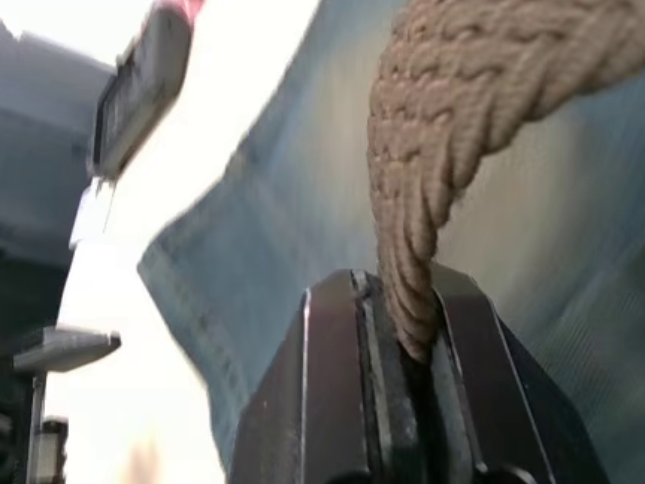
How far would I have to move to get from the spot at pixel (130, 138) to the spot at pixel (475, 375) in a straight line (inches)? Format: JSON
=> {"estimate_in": 26}
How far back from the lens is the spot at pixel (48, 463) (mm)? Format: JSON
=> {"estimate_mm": 282}
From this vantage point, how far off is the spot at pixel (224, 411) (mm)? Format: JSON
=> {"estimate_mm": 285}
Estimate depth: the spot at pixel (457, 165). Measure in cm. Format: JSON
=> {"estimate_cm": 6}
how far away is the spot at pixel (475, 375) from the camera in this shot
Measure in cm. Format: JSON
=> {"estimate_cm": 6}
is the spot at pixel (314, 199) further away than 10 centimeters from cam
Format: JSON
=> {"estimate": true}
